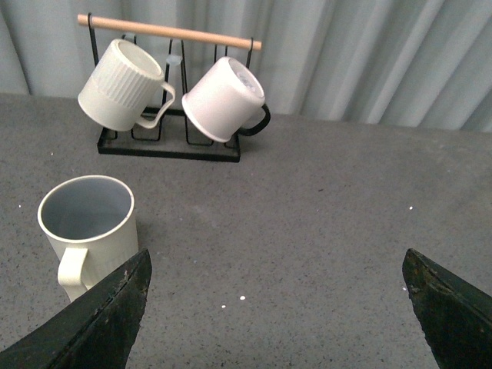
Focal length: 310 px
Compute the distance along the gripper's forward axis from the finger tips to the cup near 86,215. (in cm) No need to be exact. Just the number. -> 19
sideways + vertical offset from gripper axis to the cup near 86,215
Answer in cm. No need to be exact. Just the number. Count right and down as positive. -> [-18, 12]
